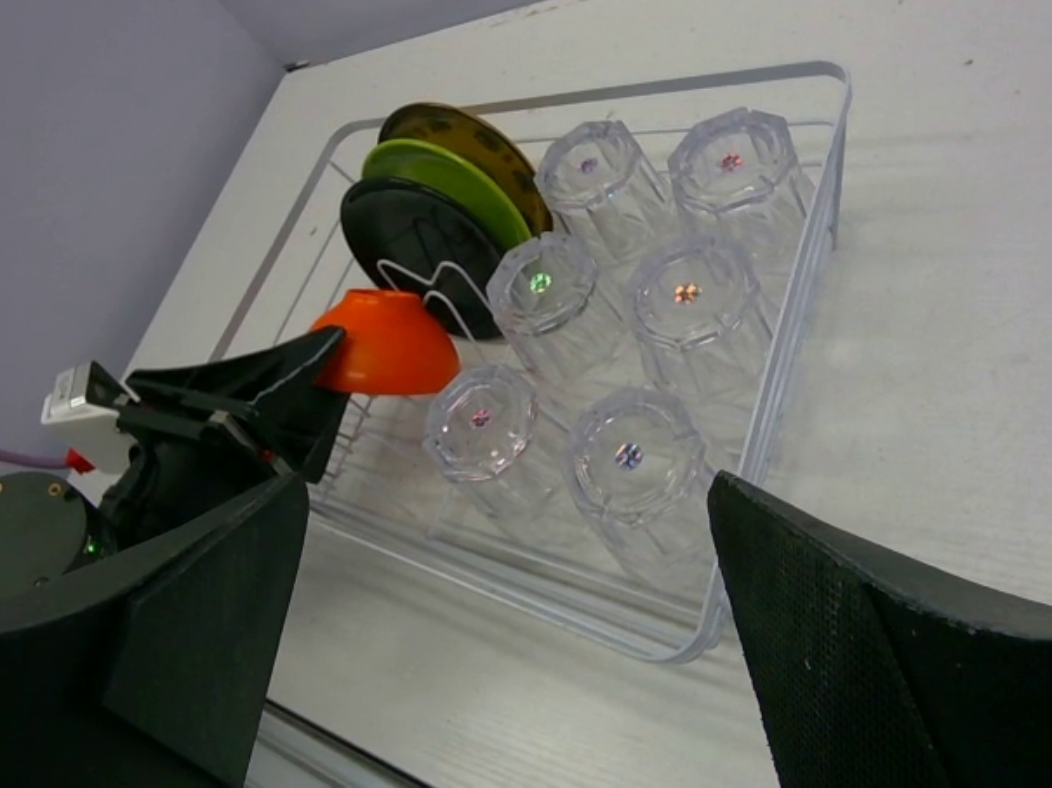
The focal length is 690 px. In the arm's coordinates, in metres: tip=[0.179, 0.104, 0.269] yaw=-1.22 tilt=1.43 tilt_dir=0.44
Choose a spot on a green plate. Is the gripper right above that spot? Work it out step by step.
Green plate: pixel (423, 162)
Spot straight below the gripper: (766, 640)
Offset right in the picture ≈ -0.132 m
Offset up in the picture ≈ 0.278 m
Picture right, in the arm's axes = (cos(yaw), sin(yaw)) = (cos(-1.22), sin(-1.22)) = (0.344, -0.939)
Picture up, in the arm's axes = (-sin(yaw), cos(yaw)) = (0.939, 0.344)
Move = offset right × picture right + offset up × picture up = -0.132 × (0.344, -0.939) + 0.278 × (0.939, 0.344) = (0.216, 0.220) m
New position = tip + move = (0.179, 0.104) + (0.216, 0.220) = (0.395, 0.324) m
Length of the move = √(0.216² + 0.220²) = 0.308 m
Lined up (within 0.02 m)? 0.308 ≥ 0.02, so no
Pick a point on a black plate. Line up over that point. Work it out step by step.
Black plate: pixel (397, 221)
Spot straight below the gripper: (766, 640)
Offset right in the picture ≈ -0.168 m
Offset up in the picture ≈ 0.263 m
Picture right, in the arm's axes = (cos(yaw), sin(yaw)) = (cos(-1.22), sin(-1.22)) = (0.344, -0.939)
Picture up, in the arm's axes = (-sin(yaw), cos(yaw)) = (0.939, 0.344)
Move = offset right × picture right + offset up × picture up = -0.168 × (0.344, -0.939) + 0.263 × (0.939, 0.344) = (0.189, 0.248) m
New position = tip + move = (0.179, 0.104) + (0.189, 0.248) = (0.368, 0.352) m
Length of the move = √(0.189² + 0.248²) = 0.312 m
Already lined up (within 0.02 m)? 0.312 ≥ 0.02, so no
